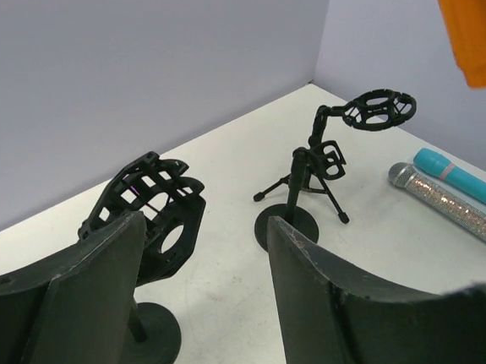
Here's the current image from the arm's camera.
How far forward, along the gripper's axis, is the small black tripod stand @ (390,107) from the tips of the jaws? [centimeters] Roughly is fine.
Around 30 cm to go.
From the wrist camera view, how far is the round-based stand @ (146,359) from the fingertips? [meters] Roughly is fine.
About 0.38 m from the round-based stand @ (146,359).
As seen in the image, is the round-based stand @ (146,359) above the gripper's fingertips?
No.
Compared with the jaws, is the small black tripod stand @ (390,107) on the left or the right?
For the small black tripod stand @ (390,107), it's right.
